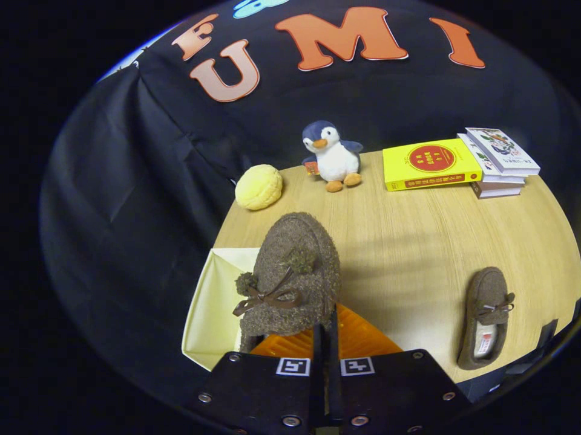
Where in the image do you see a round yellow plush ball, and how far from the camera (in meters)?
(258, 186), 0.602 meters

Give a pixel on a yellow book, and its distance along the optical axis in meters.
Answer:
(431,164), 0.401 meters

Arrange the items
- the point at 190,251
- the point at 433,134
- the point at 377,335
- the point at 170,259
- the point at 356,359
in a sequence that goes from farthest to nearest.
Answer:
the point at 190,251 > the point at 170,259 > the point at 433,134 > the point at 377,335 > the point at 356,359

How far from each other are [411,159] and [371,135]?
0.249 m

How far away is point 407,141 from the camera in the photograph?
0.590 m

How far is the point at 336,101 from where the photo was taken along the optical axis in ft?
1.842

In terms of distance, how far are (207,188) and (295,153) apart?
0.556 metres

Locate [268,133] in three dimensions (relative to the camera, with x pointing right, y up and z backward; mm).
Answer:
(-111, 421, -803)

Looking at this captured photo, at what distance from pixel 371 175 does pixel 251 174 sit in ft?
1.225

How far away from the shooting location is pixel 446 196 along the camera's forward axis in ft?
1.241

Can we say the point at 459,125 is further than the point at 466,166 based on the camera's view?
Yes

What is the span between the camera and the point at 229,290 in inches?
15.80

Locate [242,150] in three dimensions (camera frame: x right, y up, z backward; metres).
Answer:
(-0.261, 0.395, -0.963)

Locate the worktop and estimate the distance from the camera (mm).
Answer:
(416, 241), 355 mm

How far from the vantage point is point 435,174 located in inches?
14.79

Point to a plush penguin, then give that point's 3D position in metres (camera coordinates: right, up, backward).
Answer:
[333, 155], at (0.112, 0.196, -0.509)

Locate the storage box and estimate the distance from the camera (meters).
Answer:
[215,302], 0.355 meters

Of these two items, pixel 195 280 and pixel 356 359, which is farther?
pixel 195 280

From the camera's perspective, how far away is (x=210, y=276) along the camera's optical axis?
368 mm

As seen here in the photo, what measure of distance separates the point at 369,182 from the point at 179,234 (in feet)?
3.069

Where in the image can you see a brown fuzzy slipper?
(292, 275)

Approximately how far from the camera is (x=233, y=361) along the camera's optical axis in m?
0.060

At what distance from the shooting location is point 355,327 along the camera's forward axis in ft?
0.307
